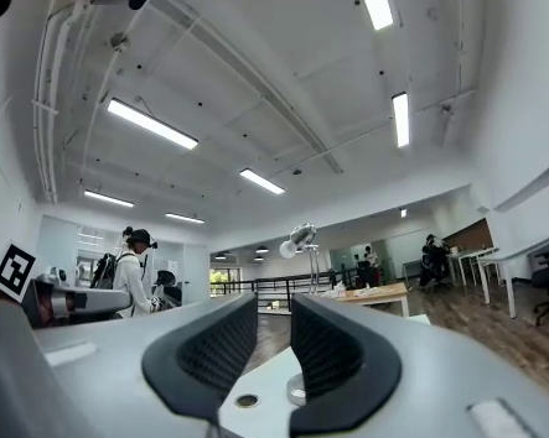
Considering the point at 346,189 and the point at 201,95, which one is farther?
the point at 346,189

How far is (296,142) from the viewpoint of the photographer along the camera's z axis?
3.48 m

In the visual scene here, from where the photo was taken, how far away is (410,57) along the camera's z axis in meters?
1.53

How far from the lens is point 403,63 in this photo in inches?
64.70

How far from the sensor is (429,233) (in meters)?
4.27

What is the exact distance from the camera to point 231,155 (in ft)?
12.33

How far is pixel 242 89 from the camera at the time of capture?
2.25 metres

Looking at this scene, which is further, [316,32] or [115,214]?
[115,214]

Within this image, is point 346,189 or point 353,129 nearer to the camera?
point 353,129

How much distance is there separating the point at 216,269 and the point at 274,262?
190.8 centimetres

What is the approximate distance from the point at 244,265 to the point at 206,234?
1897mm

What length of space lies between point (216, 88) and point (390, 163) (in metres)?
3.83

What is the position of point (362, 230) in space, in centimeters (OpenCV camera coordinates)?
(267.6, 38.5, 534.1)

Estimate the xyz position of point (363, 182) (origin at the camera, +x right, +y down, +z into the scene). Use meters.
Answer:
(2.085, -0.836, 4.016)

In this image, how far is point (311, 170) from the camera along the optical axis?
4377 mm

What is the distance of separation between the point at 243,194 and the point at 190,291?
3.61 metres

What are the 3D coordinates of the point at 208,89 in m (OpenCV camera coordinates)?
(-0.944, -1.811, 2.193)

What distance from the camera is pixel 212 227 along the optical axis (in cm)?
692.4

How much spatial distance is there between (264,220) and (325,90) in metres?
3.90

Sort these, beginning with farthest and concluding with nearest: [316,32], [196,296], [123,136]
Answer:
[196,296], [123,136], [316,32]

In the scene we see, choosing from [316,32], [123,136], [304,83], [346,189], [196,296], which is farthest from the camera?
[196,296]

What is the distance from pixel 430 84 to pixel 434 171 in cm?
189.1

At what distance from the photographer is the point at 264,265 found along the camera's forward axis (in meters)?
5.42
